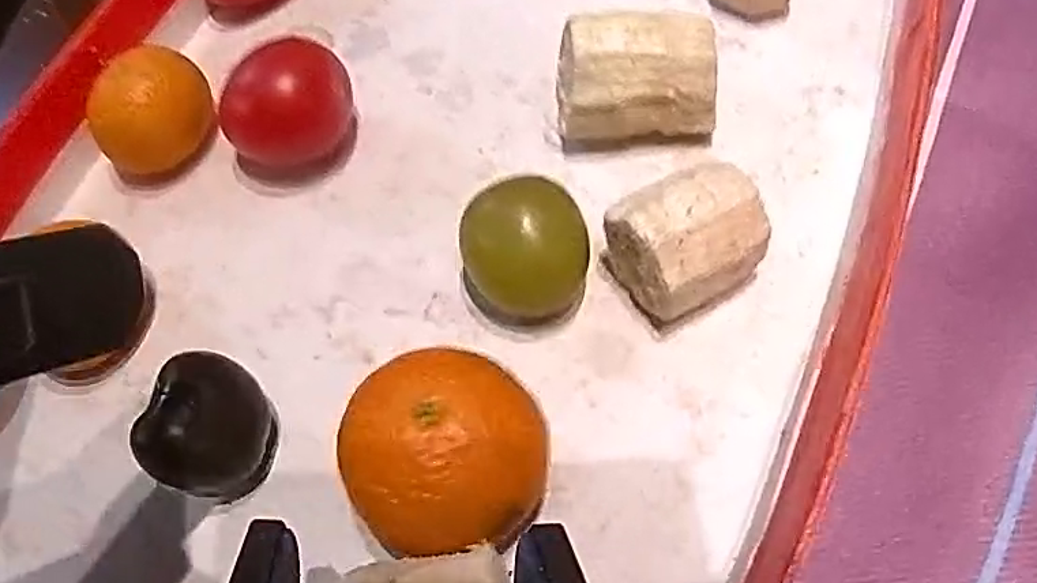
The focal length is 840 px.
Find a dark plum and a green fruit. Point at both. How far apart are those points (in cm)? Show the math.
Dark plum: pixel (205, 425), depth ≈ 15.4 cm
Green fruit: pixel (525, 248), depth ≈ 15.4 cm
Offset in the image plane ≈ 6.8 cm
Depth offset = 15.4 - 15.4 = 0.0 cm
Distance = sqrt(offset in the image plane^2 + depth offset^2) = sqrt(6.8^2 + 0.0^2) = 6.8 cm
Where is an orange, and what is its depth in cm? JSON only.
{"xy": [443, 452], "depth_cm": 12.9}
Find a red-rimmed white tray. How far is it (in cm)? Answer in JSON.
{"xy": [917, 30], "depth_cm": 15.1}
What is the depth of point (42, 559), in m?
0.171
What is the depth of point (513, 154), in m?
0.188
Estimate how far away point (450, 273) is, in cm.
17.8
